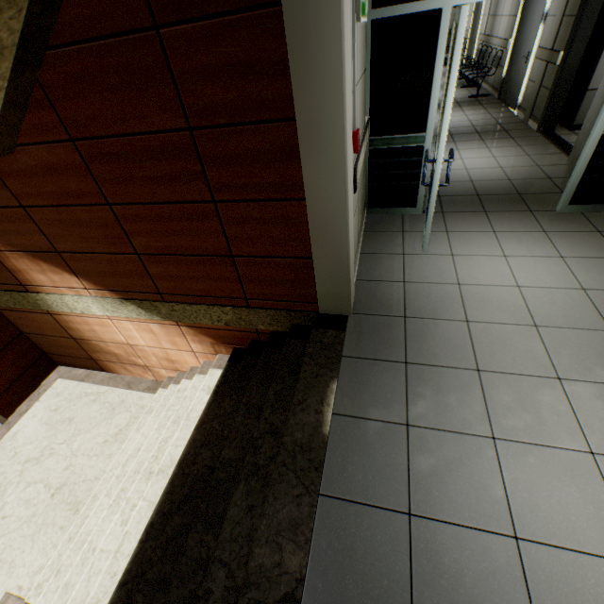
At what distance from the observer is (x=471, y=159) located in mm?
5168

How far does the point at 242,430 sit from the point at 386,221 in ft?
10.0

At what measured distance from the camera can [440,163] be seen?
8.92 feet

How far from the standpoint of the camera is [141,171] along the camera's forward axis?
2.29 m

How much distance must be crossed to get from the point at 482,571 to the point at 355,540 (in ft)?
1.95

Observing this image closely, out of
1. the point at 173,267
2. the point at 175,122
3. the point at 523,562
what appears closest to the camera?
the point at 523,562

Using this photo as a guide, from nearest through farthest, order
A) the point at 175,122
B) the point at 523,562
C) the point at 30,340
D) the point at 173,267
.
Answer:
the point at 523,562
the point at 175,122
the point at 173,267
the point at 30,340

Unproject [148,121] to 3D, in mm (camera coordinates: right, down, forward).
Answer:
(-1029, -1212, 2025)

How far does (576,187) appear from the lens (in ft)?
11.3

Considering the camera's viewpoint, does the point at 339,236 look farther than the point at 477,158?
No

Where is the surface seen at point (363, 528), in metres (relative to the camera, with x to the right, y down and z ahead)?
(0.33, 1.20, 1.60)

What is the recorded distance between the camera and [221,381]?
3.26 meters

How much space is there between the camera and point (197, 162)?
215 centimetres

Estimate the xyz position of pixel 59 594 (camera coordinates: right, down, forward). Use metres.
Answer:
(-2.02, 2.43, 2.52)

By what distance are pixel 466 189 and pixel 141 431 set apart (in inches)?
220

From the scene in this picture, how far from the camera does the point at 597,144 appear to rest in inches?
123

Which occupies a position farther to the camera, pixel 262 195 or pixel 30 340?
pixel 30 340

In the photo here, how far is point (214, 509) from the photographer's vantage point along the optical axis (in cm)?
206

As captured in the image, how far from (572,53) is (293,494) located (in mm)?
7451

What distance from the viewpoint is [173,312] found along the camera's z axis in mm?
3377

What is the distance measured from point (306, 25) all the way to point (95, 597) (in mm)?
3912

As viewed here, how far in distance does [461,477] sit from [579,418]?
87cm

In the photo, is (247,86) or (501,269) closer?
(247,86)
